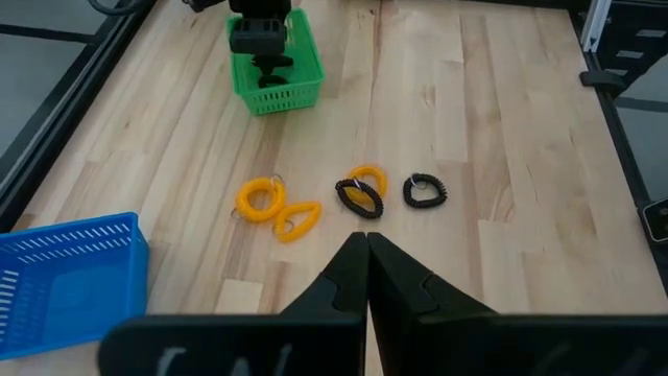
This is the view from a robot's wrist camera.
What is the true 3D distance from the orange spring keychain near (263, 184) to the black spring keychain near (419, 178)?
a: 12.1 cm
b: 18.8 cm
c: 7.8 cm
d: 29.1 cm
b
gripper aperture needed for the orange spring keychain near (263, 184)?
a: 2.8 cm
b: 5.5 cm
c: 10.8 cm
b
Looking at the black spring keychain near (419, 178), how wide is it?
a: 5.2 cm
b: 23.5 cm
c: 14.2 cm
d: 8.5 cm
a
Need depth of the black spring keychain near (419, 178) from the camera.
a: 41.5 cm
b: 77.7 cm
a
